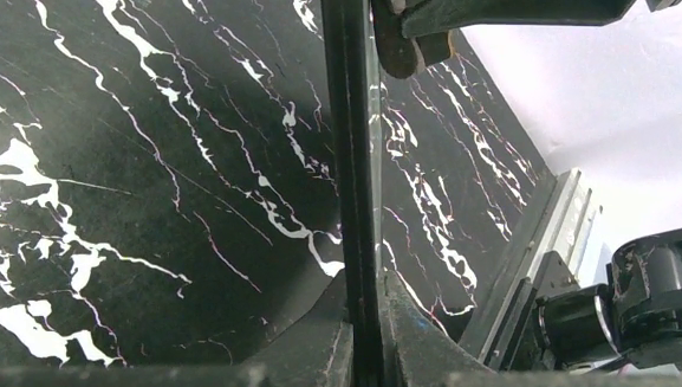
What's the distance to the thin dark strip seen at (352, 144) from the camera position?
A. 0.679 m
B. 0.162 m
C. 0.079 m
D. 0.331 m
C
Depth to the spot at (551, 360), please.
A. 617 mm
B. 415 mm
B
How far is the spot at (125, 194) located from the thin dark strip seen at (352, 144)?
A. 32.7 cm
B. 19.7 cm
B
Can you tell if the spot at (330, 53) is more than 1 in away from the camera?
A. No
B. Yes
B
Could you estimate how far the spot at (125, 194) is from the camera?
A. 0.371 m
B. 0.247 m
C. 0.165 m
B
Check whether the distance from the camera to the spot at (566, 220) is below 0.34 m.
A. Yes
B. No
B
